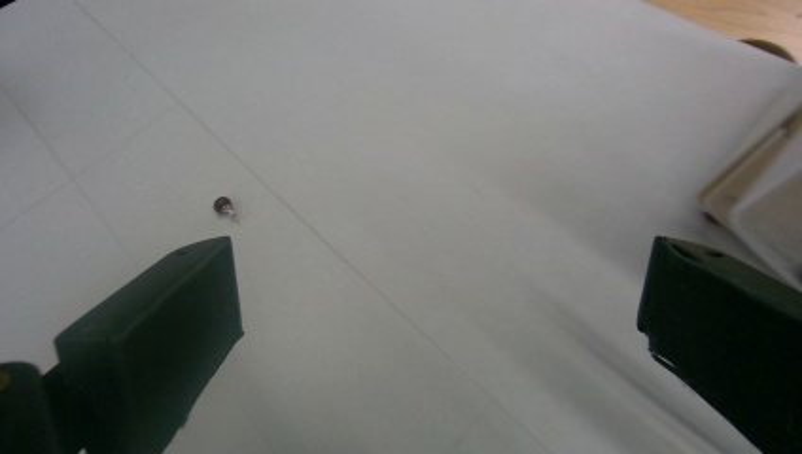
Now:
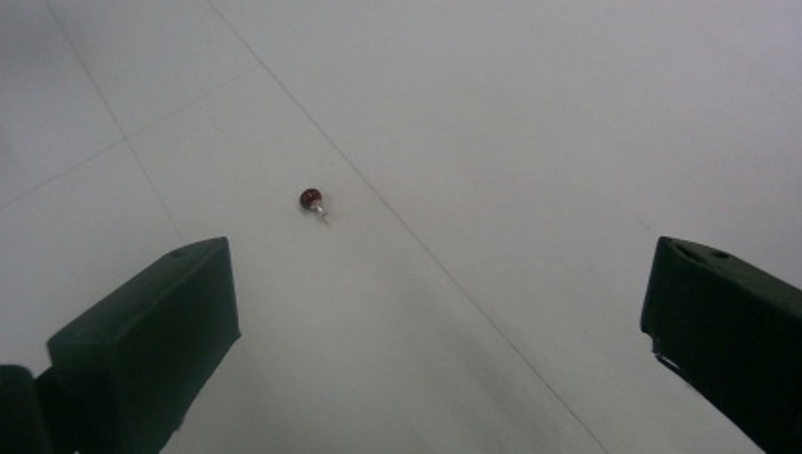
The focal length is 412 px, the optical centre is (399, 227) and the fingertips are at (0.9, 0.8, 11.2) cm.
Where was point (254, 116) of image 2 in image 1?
[175, 146]
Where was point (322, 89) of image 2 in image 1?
[229, 117]
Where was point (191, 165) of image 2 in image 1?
[129, 193]
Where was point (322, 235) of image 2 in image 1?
[235, 233]
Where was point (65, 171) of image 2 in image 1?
[24, 212]
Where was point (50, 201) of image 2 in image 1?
[14, 238]
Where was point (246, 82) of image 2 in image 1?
[168, 119]
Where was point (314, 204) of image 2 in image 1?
[225, 208]
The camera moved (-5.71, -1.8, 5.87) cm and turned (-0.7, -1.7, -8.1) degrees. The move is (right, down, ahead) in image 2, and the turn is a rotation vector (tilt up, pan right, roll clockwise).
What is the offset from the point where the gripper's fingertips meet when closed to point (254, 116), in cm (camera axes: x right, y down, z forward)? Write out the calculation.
Same point in image 1: (175, 146)
Lens distortion: small
Without the rotation = (175, 146) rotated by (0.7, 1.7, 8.1) degrees = (204, 112)
Parallax in x = 204 - 254 = -50 px
Pixels from centre = 204 - 399 = -195 px
Depth = (focal length · move right - pixels from centre · move ahead) / parallax = (412 · (-5.71) - (-195) · 5.87) / (-50) = (-2352.52 - (-1144.65)) / (-50) = -1207.87 / (-50) = 24.2 cm
Right of the camera = (x - centre x) · depth / focal length = (254 - 399) · 24.2 / 412 = -8.5 cm
Down from the camera = (y - centre y) · depth / focal length = (116 - 227) · 24.2 / 412 = -6.5 cm
Offset = (right, down, depth) - fingertips = (-8.5, -6.5, 24.2) - (0.9, 0.8, 11.2) = (-9.4, -7.3, 13.0) cm
Is that point where the fingertips would close? no
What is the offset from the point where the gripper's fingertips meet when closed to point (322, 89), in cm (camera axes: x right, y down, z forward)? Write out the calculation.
Same point in image 1: (229, 117)
Lens distortion: small
Without the rotation = (229, 117) rotated by (0.7, 1.7, 8.1) degrees = (260, 91)
Parallax in x = 260 - 322 = -62 px
Pixels from centre = 260 - 399 = -139 px
Depth = (focal length · move right - pixels from centre · move ahead) / parallax = (412 · (-5.71) - (-139) · 5.87) / (-62) = (-2352.52 - (-815.93)) / (-62) = -1536.59 / (-62) = 24.8 cm
Right of the camera = (x - centre x) · depth / focal length = (322 - 399) · 24.8 / 412 = -4.6 cm
Down from the camera = (y - centre y) · depth / focal length = (89 - 227) · 24.8 / 412 = -8.3 cm
Offset = (right, down, depth) - fingertips = (-4.6, -8.3, 24.8) - (0.9, 0.8, 11.2) = (-5.5, -9.1, 13.6) cm
Is that point where the fingertips would close? no
